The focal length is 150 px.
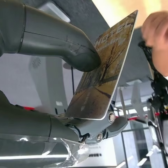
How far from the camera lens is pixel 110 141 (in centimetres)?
496.1

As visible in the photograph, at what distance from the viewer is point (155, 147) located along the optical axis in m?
1.73

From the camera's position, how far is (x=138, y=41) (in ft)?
6.60

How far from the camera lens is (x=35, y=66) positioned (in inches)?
48.16

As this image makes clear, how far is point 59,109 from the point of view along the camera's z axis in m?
1.11

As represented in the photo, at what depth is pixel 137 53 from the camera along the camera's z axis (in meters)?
2.34

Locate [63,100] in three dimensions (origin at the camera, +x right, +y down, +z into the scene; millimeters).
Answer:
(-155, 126, 1198)

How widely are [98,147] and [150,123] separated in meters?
3.65

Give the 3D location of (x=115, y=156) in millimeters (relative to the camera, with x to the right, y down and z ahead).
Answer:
(1019, 2345, 4775)

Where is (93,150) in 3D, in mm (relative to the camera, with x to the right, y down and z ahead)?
(312, 2271, 5102)

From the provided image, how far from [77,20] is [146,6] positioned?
117.8 cm

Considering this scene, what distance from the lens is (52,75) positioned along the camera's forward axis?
3.881 feet

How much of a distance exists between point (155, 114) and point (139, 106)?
1.67 meters

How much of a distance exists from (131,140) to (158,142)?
473.7 centimetres

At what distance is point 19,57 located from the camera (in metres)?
2.11

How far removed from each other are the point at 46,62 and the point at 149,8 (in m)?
0.86

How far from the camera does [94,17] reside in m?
1.53

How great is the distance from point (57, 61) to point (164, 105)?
4.174 ft
